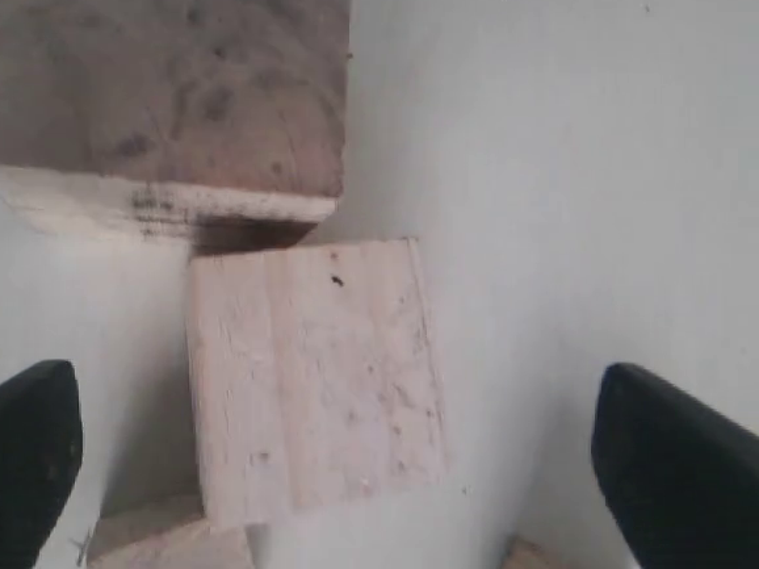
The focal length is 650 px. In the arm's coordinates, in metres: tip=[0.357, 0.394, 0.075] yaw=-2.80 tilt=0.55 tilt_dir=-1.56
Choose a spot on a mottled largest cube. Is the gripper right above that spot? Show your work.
Mottled largest cube: at (170, 70)
Going straight down, the gripper lands at: (314, 395)
Error right in the image ≈ -0.037 m
Error up in the image ≈ 0.070 m
Image right, in the arm's axes = (cos(yaw), sin(yaw)) = (cos(-2.80), sin(-2.80)) = (-0.942, -0.335)
Image up, in the arm's axes = (-sin(yaw), cos(yaw)) = (0.335, -0.942)
Move = error right * image right + error up * image up = -0.037 * (-0.942, -0.335) + 0.070 * (0.335, -0.942) = (0.058, -0.054) m
New position = tip + move = (0.357, 0.394) + (0.058, -0.054) = (0.415, 0.340) m
Length of the move = sqrt(0.058^2 + (-0.054)^2) = 0.079 m
Lined up (within 0.02 m)? 0.079 >= 0.02, so no
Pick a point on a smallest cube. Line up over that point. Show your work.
Smallest cube: at (170, 536)
Going straight down, the gripper lands at: (314, 395)
Error right in the image ≈ -0.030 m
Error up in the image ≈ -0.037 m
Image right, in the arm's axes = (cos(yaw), sin(yaw)) = (cos(-2.80), sin(-2.80)) = (-0.942, -0.335)
Image up, in the arm's axes = (-sin(yaw), cos(yaw)) = (0.335, -0.942)
Move = error right * image right + error up * image up = -0.030 * (-0.942, -0.335) + (-0.037) * (0.335, -0.942) = (0.016, 0.045) m
New position = tip + move = (0.357, 0.394) + (0.016, 0.045) = (0.373, 0.439) m
Length of the move = sqrt(0.016^2 + 0.045^2) = 0.048 m
Lined up to begin with (within 0.02 m)? 0.048 >= 0.02, so no
